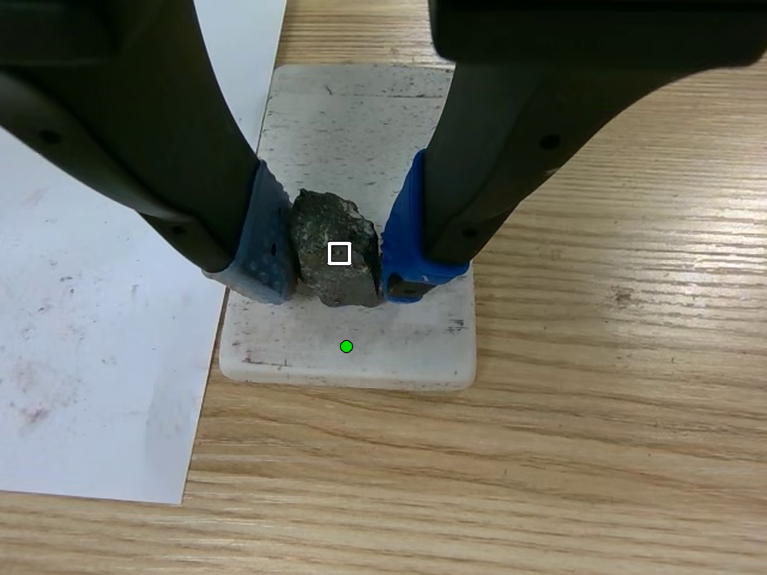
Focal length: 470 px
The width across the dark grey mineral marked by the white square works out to 2.3 cm.
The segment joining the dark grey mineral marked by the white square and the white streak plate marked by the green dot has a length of 2.5 cm.
